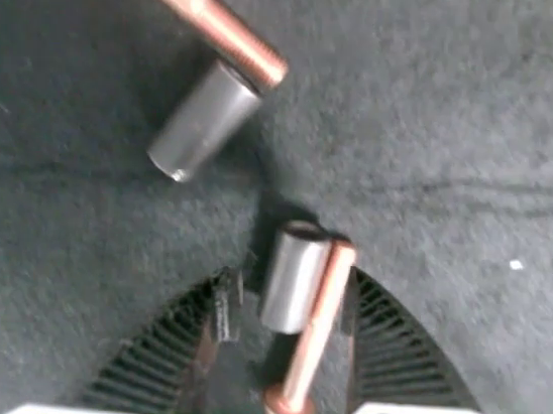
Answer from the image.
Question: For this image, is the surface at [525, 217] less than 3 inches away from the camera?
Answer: no

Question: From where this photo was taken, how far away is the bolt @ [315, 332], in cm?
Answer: around 16.3 centimetres

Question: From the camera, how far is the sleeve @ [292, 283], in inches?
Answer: around 6.0 inches

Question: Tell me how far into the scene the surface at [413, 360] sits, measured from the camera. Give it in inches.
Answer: around 3.7 inches

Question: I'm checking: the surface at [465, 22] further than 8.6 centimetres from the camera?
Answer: yes

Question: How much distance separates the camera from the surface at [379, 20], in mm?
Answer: around 145 millimetres

